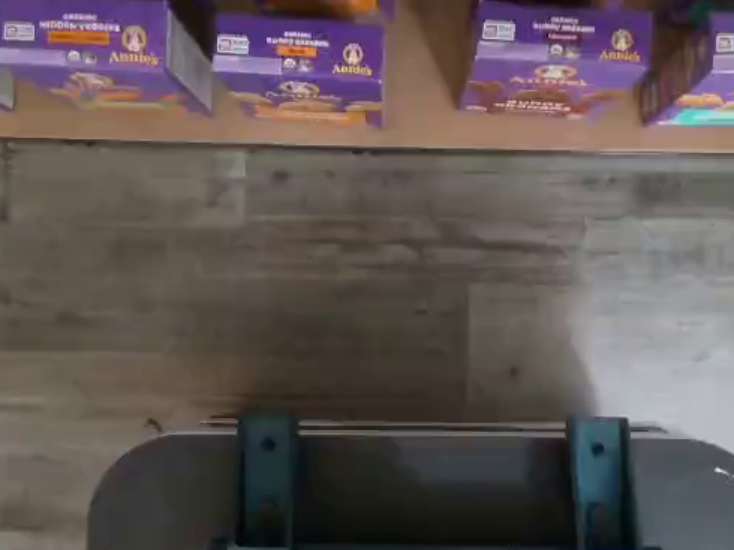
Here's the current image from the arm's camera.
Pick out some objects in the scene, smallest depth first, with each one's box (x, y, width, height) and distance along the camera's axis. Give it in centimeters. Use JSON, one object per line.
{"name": "purple snack box", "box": [213, 15, 172, 111], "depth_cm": 71.7}
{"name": "purple snack box", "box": [461, 1, 191, 117], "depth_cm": 71.8}

